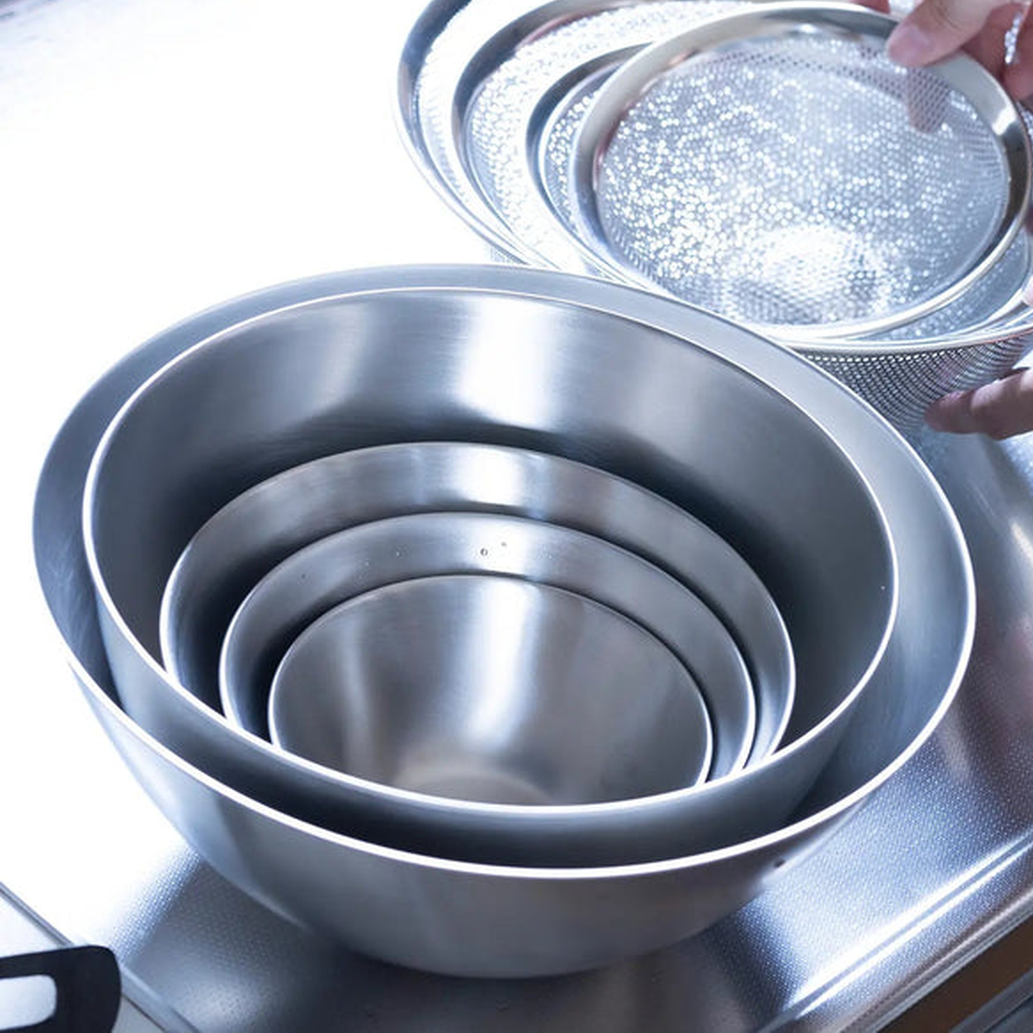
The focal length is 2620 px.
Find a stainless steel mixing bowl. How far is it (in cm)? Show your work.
Position in the image: (523, 899)
Edge pixels: (105, 722), (963, 672)
Span in pixels = √((963 - 105)² + (722 - 672)²) = 859 px
True span ≈ 22.1 cm
Depth = focal length · true span / span in pixels = 2620 · 22.1 / 859 = 67.4 cm
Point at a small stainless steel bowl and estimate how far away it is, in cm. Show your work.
Position in the image: (509, 403)
Edge pixels: (98, 459), (892, 594)
Span in pixels = √((892 - 98)² + (594 - 459)²) = 805 px
True span ≈ 23.8 cm
Depth = focal length · true span / span in pixels = 2620 · 23.8 / 805 = 77.5 cm
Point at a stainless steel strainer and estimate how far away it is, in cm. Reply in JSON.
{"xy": [567, 39], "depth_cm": 98.9}
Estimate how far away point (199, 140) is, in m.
1.009
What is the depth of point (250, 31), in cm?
106.3
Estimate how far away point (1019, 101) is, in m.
0.989
